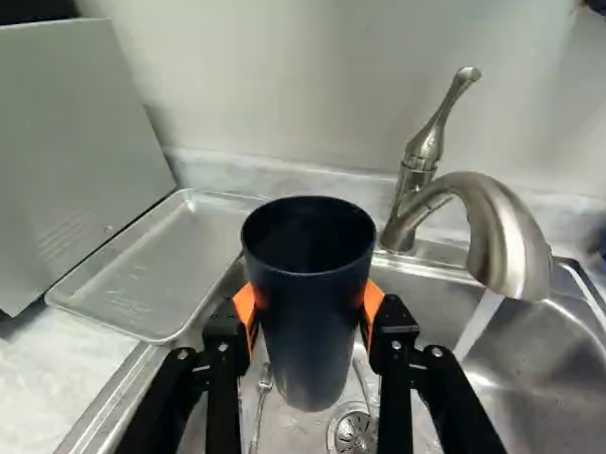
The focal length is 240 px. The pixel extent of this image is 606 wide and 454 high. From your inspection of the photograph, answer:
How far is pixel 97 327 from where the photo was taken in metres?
0.322

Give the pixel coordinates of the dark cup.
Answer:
[312,323]

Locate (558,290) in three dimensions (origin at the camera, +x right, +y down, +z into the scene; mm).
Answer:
(395, 98, 350)

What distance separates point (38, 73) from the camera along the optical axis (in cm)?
29.9

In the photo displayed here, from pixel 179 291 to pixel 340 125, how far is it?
0.387 metres

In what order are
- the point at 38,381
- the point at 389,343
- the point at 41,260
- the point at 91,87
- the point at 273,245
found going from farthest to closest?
the point at 91,87, the point at 41,260, the point at 38,381, the point at 273,245, the point at 389,343

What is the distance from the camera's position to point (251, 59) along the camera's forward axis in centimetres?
41.6

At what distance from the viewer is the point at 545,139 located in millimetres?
363

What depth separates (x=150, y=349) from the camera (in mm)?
297

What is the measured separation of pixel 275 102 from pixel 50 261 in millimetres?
427

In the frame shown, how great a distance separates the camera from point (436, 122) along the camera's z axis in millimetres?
300

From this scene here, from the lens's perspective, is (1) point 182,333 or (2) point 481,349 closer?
(1) point 182,333

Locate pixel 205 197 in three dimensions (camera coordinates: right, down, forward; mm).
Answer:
(-223, -65, 554)

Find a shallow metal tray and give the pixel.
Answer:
(154, 268)

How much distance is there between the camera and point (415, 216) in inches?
12.93

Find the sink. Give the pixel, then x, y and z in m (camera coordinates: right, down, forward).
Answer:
[550, 393], at (0.370, 0.248, 0.324)

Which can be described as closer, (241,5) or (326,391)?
(326,391)

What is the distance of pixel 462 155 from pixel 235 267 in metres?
0.428

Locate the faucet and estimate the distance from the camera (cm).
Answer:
(510, 243), 16.2 cm

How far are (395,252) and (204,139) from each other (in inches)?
17.97

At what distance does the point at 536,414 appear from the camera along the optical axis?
0.335m
